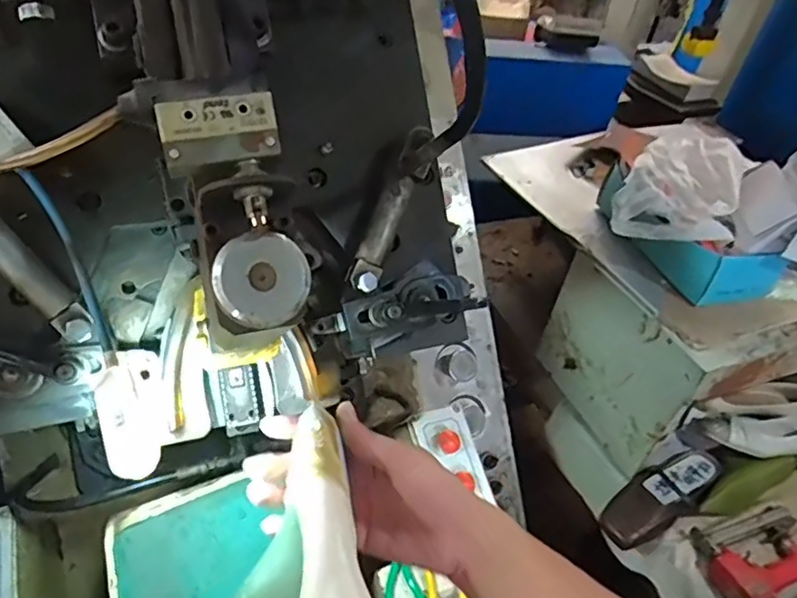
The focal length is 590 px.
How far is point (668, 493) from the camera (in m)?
0.941
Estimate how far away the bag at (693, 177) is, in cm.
94.3
